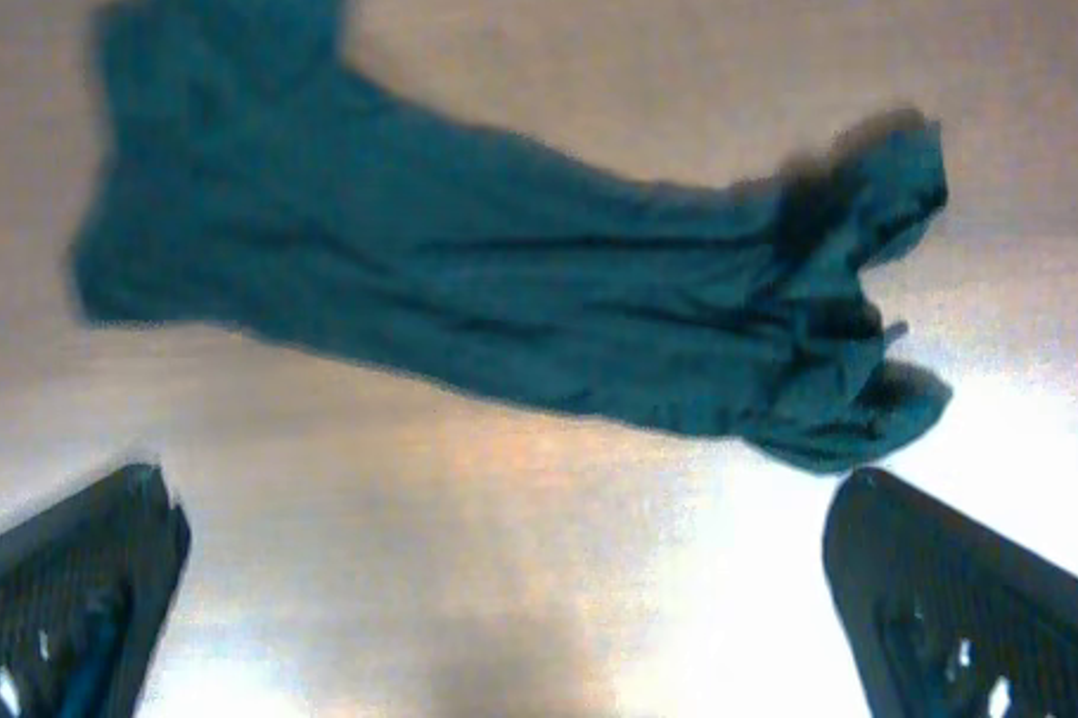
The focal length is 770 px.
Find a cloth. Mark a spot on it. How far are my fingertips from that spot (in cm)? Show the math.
Where the fingertips would meet: pixel (498, 570), depth ≈ 9.5 cm
Cloth: pixel (325, 219), depth ≈ 47.3 cm
Forward = object depth − fingertip depth = 47.3 − 9.5 = 37.8 cm
Right of the fingertips ≈ -10.7 cm
Down from the fingertips ≈ -7.7 cm
Straight-line distance = √(forward² + right² + down²) = √(37.8² + (-10.7)² + (-7.7)²) = 40.0 cm
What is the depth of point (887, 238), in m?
0.412
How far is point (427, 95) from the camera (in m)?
0.466
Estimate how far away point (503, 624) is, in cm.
46.6
